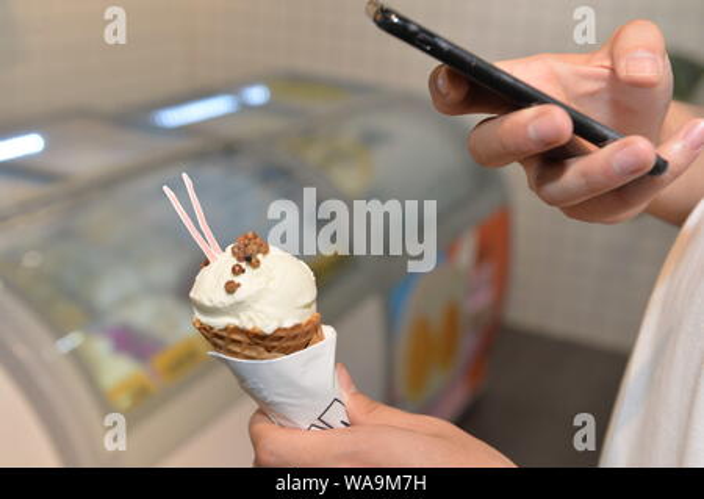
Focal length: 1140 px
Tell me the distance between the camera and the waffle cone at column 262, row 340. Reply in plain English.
Estimated at 57.2 centimetres.
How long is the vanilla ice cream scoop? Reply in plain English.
That's around 6.4 centimetres.
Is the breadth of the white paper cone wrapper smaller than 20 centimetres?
yes
